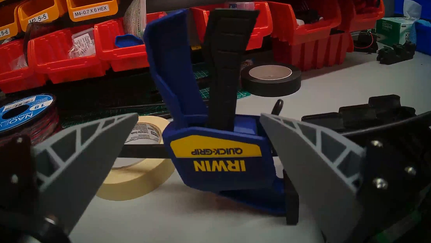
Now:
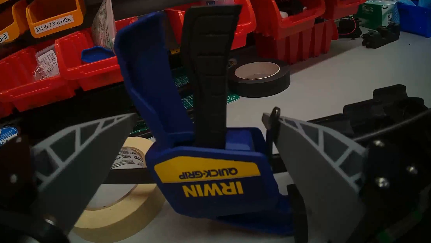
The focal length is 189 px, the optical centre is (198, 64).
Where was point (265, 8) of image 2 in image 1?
[283, 14]
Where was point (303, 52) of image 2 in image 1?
[317, 60]
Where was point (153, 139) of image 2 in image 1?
[171, 119]
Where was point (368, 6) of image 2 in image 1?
[387, 23]
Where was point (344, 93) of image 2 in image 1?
[349, 101]
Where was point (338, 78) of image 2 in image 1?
[346, 88]
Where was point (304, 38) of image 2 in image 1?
[320, 47]
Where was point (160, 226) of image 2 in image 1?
[167, 190]
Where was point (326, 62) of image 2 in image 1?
[338, 72]
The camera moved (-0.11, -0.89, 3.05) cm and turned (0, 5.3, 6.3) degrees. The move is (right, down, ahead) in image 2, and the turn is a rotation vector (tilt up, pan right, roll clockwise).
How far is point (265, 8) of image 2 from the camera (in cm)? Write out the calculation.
Match in image 1: (283, 14)
Lens distortion: small
With the camera's turn undone = (283, 14) rotated by (0, -5.3, -6.3) degrees = (257, 8)
Shift in x = 257 - 265 = -8 px, too small to triangulate
Estimated depth ~ 29.1 cm
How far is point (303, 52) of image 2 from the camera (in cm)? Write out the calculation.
Match in image 1: (317, 60)
Lens distortion: too large to triangulate
Estimated depth ~ 38.1 cm
